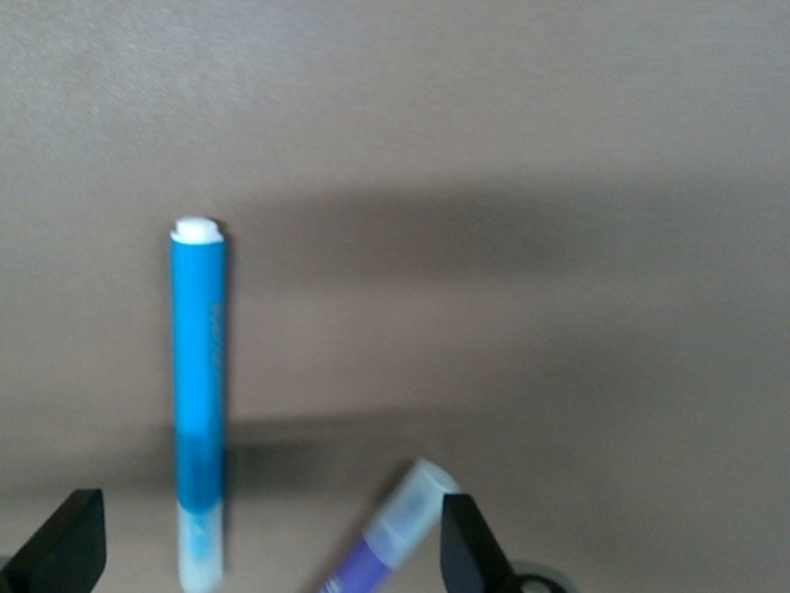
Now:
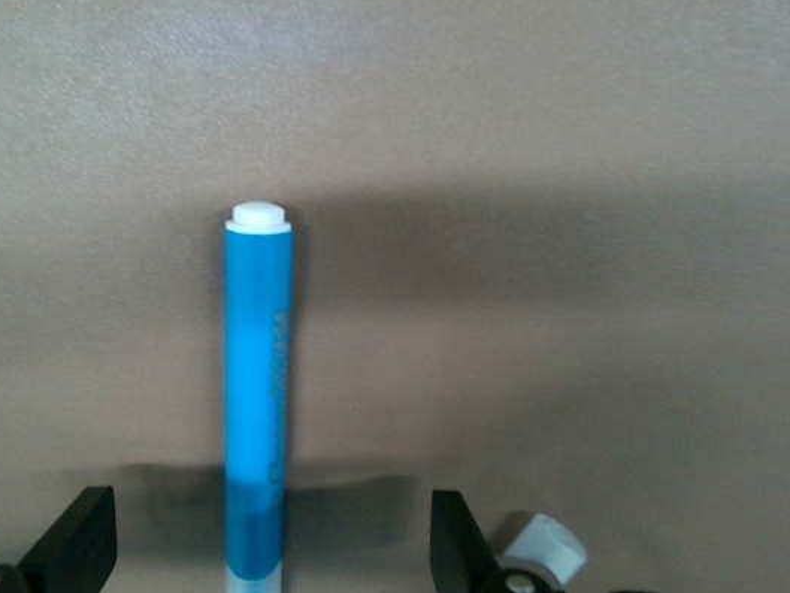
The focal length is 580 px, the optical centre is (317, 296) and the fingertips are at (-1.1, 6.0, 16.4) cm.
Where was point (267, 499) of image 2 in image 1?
[208, 451]
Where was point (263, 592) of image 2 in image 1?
[207, 523]
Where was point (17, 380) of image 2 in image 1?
[7, 356]
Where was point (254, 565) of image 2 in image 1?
[199, 502]
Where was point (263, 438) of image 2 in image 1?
[204, 403]
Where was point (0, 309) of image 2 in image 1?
out of view
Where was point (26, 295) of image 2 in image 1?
[15, 289]
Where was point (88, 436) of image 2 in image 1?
[67, 402]
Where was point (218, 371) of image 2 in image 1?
[170, 350]
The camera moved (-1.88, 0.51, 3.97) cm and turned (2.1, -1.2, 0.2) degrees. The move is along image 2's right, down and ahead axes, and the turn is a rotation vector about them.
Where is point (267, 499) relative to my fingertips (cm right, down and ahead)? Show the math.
Match in image 1: (208, 451)
Lens distortion: small
Corrected for the turn = (208, 451) rotated by (-2.1, 1.2, -0.2) degrees = (220, 474)
Shift in x = 220 - 267 = -47 px
Pixels from centre = 220 - 317 = -97 px
Depth = (focal length × move right - pixels from centre × move ahead) / shift = (580 × (-1.88) - (-97) × 3.97) / (-47) = (-1090.4 - (-385.09)) / (-47) = -705.31 / (-47) = 15.0 cm
Right of the camera = (x - centre x) × depth / focal length = (267 - 317) × 15.0 / 580 = -1.3 cm
Down from the camera = (y - centre y) × depth / focal length = (499 - 296) × 15.0 / 580 = 5.2 cm
From the fingertips = (right, down, depth) - fingertips = (-1.3, 5.2, 15.0) - (-1.1, 6.0, 16.4) = (-0.2, -0.8, -1.4) cm
Is that point where the fingertips would close? yes
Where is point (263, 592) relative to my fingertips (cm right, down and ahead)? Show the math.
Match in image 1: (207, 523)
Lens distortion: small
Corrected for the turn = (207, 523) rotated by (-2.1, 1.2, -0.2) degrees = (219, 547)
Shift in y = 547 - 592 = -45 px
Pixels from centre = 547 - 296 = 251 px
Depth = (focal length × move down - pixels from centre × move ahead) / shift = (580 × 0.51 - 251 × 3.97) / (-45) = (295.8 - 996.47) / (-45) = -700.67 / (-45) = 15.6 cm
Right of the camera = (x - centre x) × depth / focal length = (263 - 317) × 15.6 / 580 = -1.5 cm
Down from the camera = (y - centre y) × depth / focal length = (592 - 296) × 15.6 / 580 = 8.0 cm
From the fingertips = (right, down, depth) - fingertips = (-1.5, 8.0, 15.6) - (-1.1, 6.0, 16.4) = (-0.4, 2.0, -0.8) cm
Is that point where the fingertips would close? no
